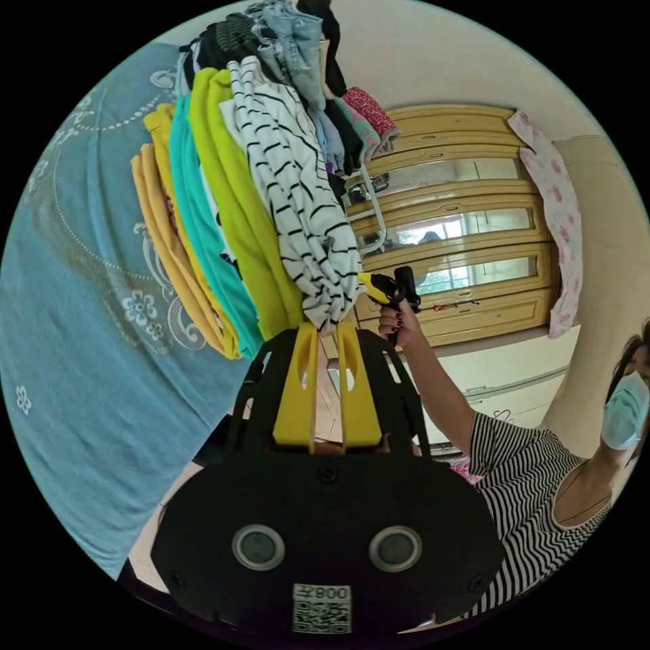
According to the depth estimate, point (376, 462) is 4.9 cm from the camera.
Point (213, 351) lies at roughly 23.9 cm from the camera.
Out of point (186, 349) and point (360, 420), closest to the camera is point (360, 420).
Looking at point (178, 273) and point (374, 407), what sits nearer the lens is point (374, 407).
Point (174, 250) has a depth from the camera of 17.6 cm.
